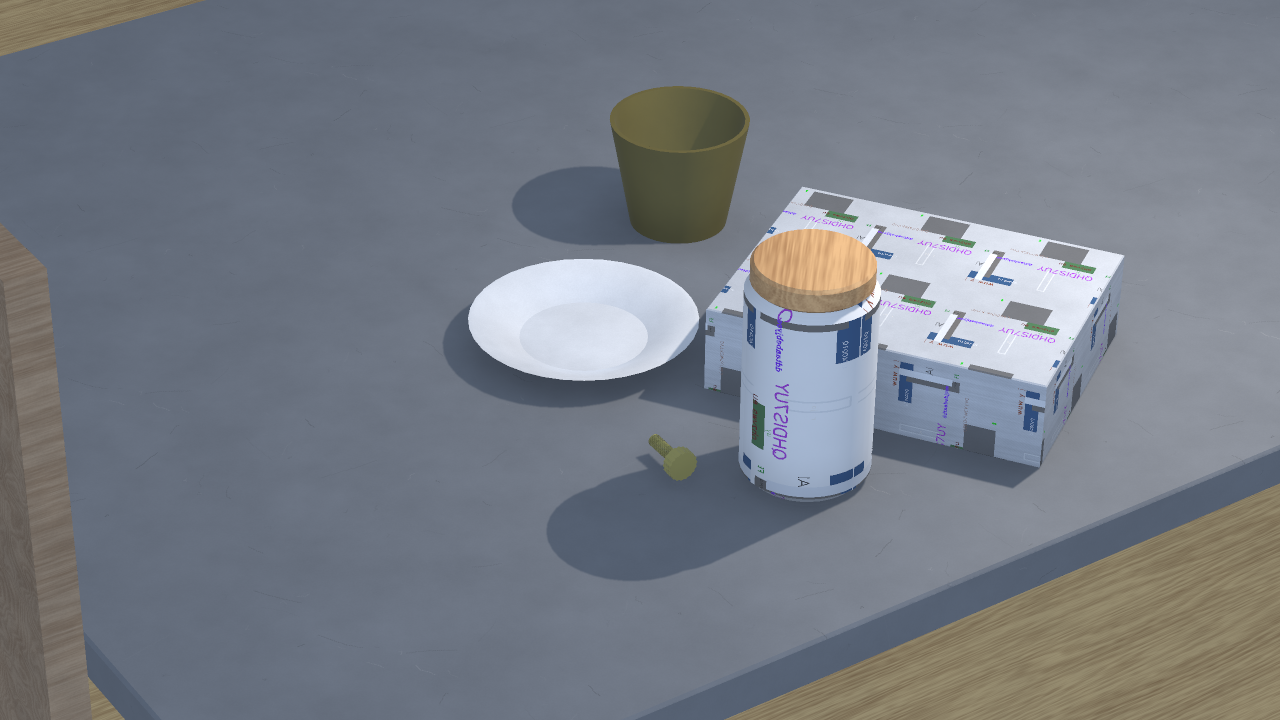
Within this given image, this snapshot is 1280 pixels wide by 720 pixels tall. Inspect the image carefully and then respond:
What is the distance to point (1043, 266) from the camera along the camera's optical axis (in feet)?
6.730

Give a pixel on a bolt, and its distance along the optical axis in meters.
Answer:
[674,458], 1.943 meters

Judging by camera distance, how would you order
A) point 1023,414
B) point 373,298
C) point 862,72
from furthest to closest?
1. point 862,72
2. point 373,298
3. point 1023,414

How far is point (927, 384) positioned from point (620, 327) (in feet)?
0.726

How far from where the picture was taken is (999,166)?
2277mm

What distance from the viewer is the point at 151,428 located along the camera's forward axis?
6.544 ft

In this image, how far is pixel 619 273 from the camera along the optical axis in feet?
6.967

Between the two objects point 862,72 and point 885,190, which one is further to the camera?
point 862,72

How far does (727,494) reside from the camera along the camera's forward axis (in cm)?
194.2

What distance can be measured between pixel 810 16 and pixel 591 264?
1.380 ft

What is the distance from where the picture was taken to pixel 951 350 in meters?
1.968

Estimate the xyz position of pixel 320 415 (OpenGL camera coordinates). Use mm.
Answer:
(-193, -34, -2008)

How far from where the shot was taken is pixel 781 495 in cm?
193.0

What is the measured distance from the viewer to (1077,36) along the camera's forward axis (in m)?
2.444

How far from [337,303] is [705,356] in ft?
0.831

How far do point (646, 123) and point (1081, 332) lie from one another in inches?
14.44

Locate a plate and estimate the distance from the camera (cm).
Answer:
[583, 319], 209.6 cm

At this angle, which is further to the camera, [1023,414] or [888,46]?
[888,46]

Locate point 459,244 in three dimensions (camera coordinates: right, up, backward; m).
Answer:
(-0.119, 0.076, -2.181)
